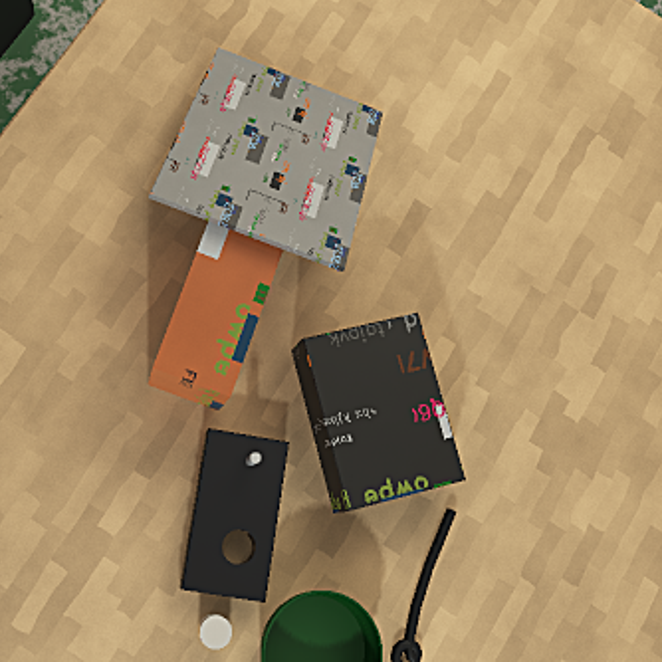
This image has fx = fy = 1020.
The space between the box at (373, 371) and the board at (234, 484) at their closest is 1.8 cm.
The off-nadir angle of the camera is 17 deg.
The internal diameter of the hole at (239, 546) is 1.9 cm.
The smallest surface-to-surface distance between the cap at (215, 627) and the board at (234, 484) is 1.1 cm.
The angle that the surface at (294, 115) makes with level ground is 27 deg.
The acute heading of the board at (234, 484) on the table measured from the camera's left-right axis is 82 deg.
